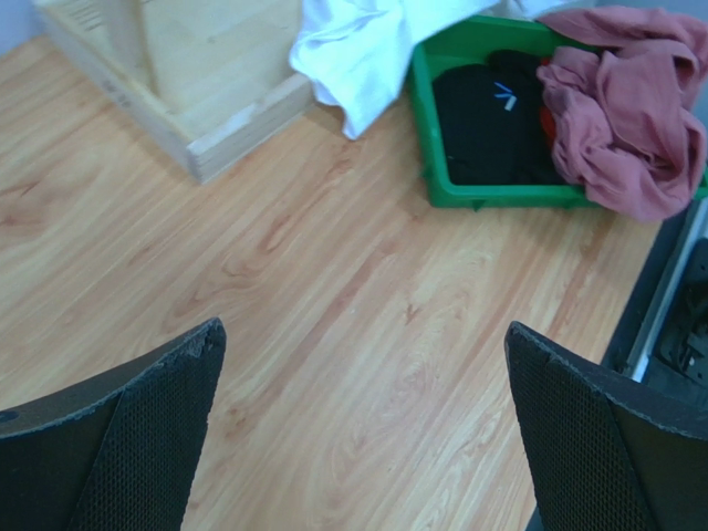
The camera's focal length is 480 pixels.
<question>How do point (684,167) and point (513,386) compare, which is closer to the camera?</question>
<answer>Point (513,386)</answer>
<question>Find the real distance, not the image one, between point (549,293) and point (242,387).</question>
<answer>Around 34.9 centimeters</answer>
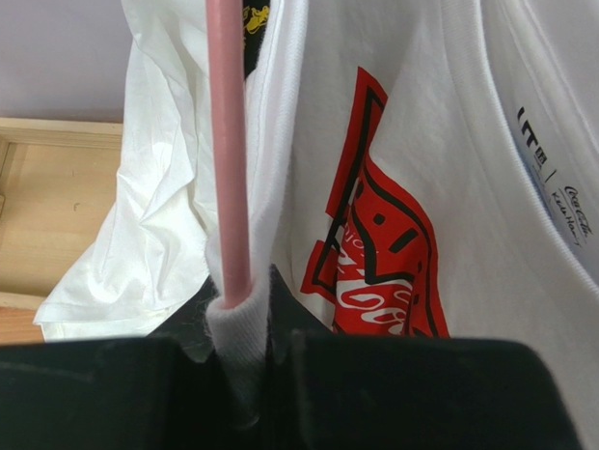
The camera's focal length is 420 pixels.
<question>How do point (197,271) and point (567,131) compare, which is closer to the camera?</question>
<answer>Point (567,131)</answer>
<question>Find the real distance, not the image one, between point (28,182) and point (197,271).</question>
<answer>Around 29.7 centimeters</answer>
